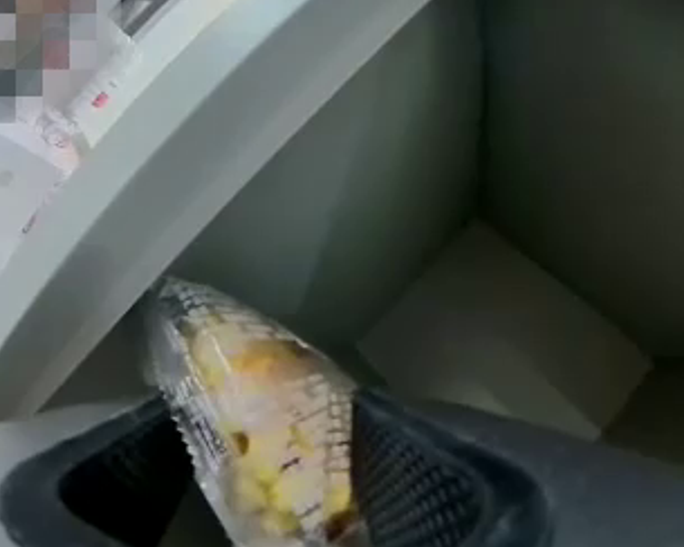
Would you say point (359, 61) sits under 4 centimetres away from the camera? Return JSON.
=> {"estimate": false}
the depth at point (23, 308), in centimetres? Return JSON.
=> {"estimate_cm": 6.7}
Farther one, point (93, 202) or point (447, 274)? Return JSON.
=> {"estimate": "point (447, 274)"}
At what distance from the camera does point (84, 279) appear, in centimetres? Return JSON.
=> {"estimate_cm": 7.4}
